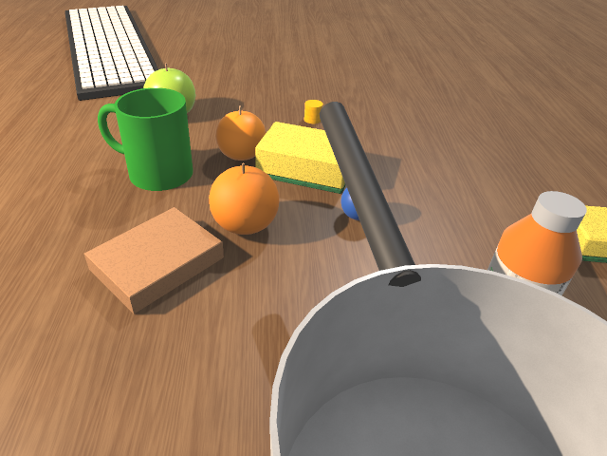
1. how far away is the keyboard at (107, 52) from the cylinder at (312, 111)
Roughly 400 millimeters
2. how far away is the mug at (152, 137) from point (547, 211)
Roughly 367 millimeters
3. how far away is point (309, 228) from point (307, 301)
Roughly 100 millimeters
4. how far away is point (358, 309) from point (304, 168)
Roughly 270 millimeters
